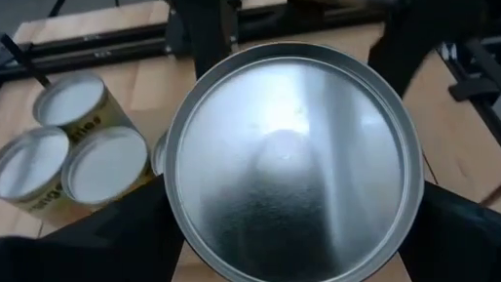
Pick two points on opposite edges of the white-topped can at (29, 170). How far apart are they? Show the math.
Physical span ≈ 7.3 cm
Edge pixels: (20, 136), (42, 218)
Span in pixels = √((42 - 20)² + (218 - 136)²) = 85 px
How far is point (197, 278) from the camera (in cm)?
31.9
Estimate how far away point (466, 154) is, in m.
0.370
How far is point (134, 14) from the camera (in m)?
0.628
